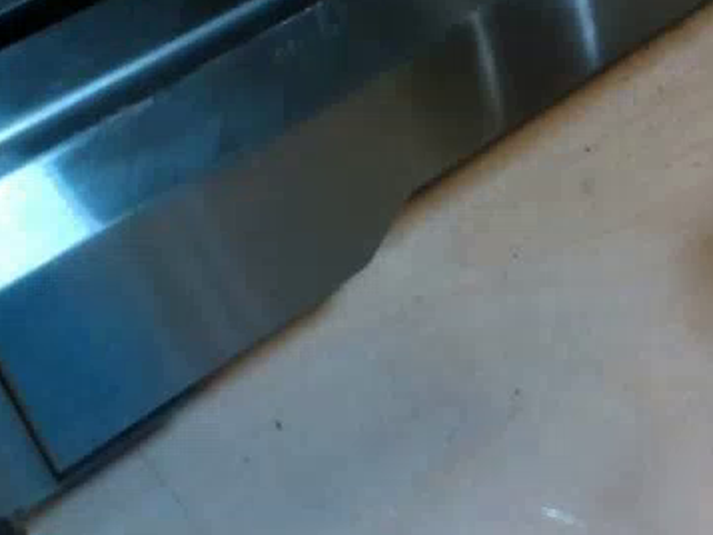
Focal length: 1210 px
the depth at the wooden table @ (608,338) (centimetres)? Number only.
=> 20.4
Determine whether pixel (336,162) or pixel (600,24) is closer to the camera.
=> pixel (336,162)
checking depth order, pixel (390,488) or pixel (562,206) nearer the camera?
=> pixel (390,488)
